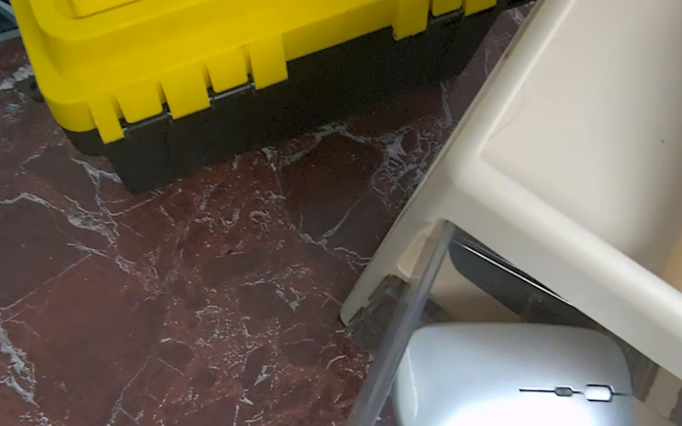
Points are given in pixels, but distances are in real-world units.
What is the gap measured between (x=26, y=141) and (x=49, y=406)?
215 mm

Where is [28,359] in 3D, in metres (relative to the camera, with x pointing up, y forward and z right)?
(-0.106, 0.360, -0.243)

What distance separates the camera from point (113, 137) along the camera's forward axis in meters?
0.296

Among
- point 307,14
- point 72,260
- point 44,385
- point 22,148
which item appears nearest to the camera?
point 307,14

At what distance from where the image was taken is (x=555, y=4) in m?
0.207

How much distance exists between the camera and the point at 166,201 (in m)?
0.425

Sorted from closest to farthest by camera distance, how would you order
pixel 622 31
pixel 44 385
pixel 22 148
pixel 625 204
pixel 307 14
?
pixel 625 204 < pixel 622 31 < pixel 307 14 < pixel 44 385 < pixel 22 148

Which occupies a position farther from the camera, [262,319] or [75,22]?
[262,319]

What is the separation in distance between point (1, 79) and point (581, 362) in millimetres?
493

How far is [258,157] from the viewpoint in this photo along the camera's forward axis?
0.454 metres

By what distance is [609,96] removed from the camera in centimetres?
23.4

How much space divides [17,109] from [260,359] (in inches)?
11.67

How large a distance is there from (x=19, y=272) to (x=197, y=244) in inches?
5.67

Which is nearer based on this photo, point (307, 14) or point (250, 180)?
point (307, 14)

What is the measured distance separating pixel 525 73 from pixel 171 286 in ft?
1.010

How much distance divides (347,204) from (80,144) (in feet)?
0.726

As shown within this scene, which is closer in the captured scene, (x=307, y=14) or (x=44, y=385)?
(x=307, y=14)

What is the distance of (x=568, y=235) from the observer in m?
0.178

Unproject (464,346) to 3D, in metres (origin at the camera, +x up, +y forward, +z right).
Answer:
(-0.057, 0.225, 0.054)

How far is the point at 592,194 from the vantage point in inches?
8.53

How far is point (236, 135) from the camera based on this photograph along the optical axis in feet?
1.345

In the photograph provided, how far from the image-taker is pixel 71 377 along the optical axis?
1.182 feet

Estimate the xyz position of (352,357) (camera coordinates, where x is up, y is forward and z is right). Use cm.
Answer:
(-11.2, 40.2, 0.8)
